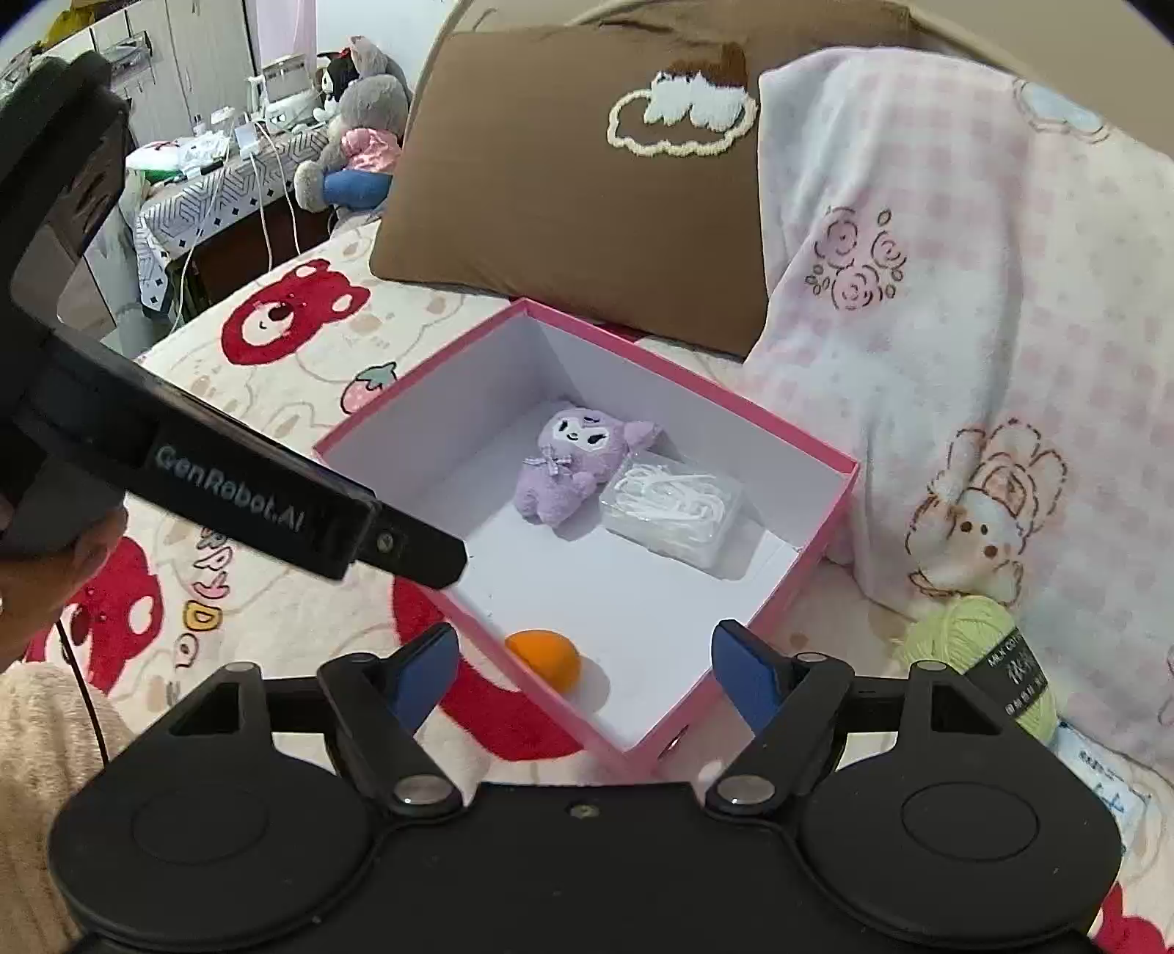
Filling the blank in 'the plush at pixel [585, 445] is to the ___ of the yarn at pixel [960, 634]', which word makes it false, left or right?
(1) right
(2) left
1
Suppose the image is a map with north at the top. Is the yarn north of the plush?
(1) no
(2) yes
1
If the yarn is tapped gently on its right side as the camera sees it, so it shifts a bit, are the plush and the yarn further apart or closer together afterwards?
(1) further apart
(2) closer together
2
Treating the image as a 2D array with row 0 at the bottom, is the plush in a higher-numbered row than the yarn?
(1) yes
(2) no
1
